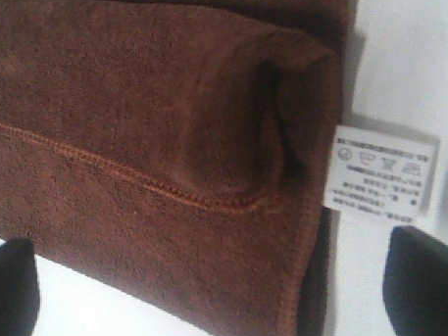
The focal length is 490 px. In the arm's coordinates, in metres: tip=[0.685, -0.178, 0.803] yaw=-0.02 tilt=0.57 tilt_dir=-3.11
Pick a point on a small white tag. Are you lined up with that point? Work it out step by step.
Small white tag: pixel (383, 173)
Going straight down, the gripper lands at: (294, 179)
Gap right in the picture ~ 0.028 m
Gap up in the picture ~ 0.011 m
Picture right, in the arm's axes = (cos(yaw), sin(yaw)) = (cos(-0.02), sin(-0.02)) = (1.000, -0.020)
Picture up, in the arm's axes = (-sin(yaw), cos(yaw)) = (0.020, 1.000)
Move = gap right * picture right + gap up * picture up = 0.028 * (1.000, -0.020) + 0.011 * (0.020, 1.000) = (0.028, 0.010) m
New position = tip + move = (0.685, -0.178) + (0.028, 0.010) = (0.713, -0.168) m
Length of the move = sqrt(0.028**2 + 0.010**2) = 0.030 m
Lined up (within 0.02 m)? 0.030 >= 0.02, so no
